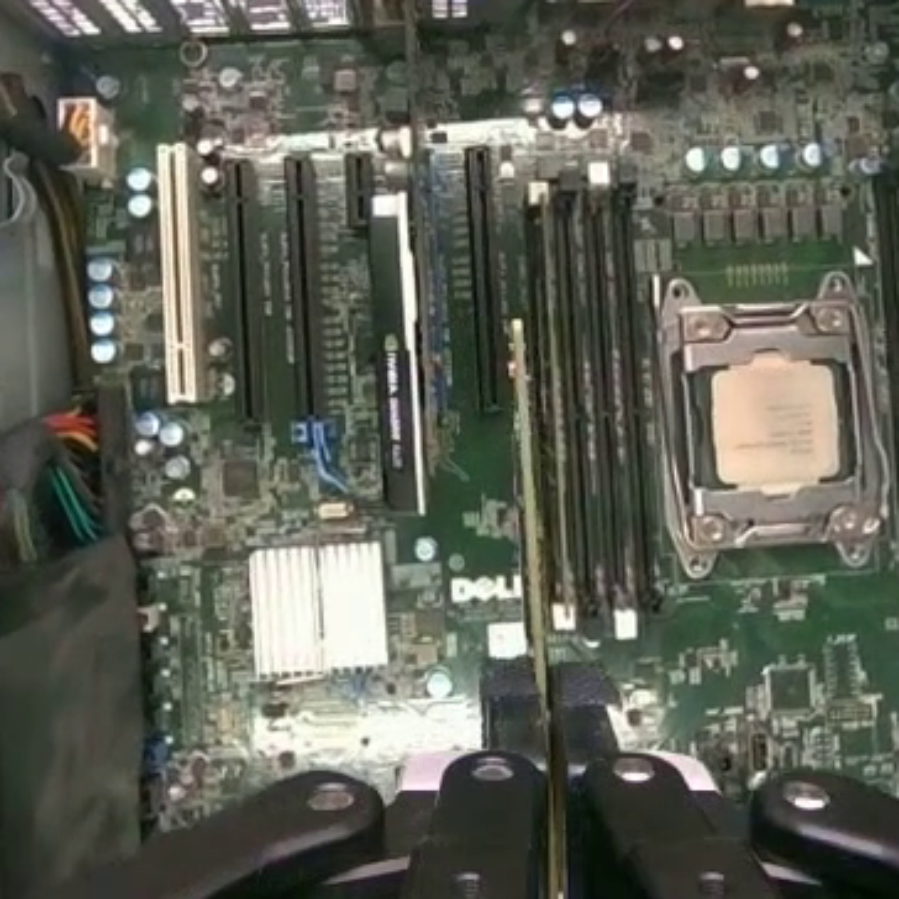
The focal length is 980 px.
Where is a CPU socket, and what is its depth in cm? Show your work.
Pixel: (776, 423)
Endpoints: (767, 305), (778, 545)
Span in pixels = √((778 - 767)² + (545 - 305)²) = 240 px
Actual span ≈ 8.2 cm
Distance from the camera = focal length × actual span / span in pixels = 980 × 8.2 / 240 = 33.5 cm
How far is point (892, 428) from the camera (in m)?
0.341
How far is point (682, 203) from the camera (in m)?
0.342
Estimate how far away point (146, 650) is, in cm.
32.7
